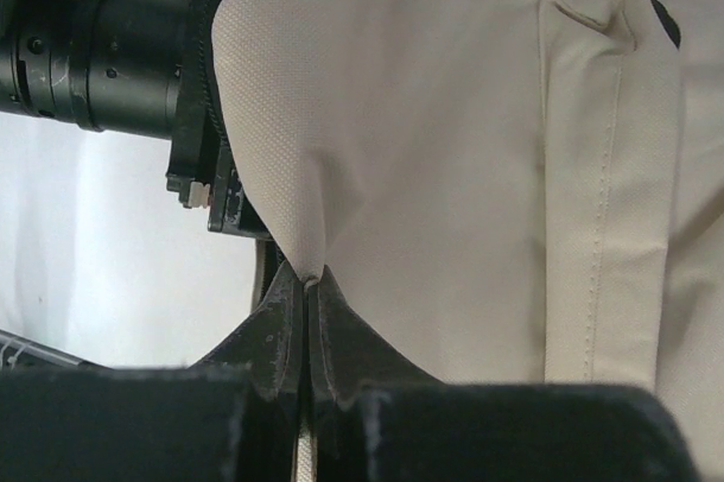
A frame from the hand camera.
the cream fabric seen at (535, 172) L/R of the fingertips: right
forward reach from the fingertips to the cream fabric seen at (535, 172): 0.09 meters
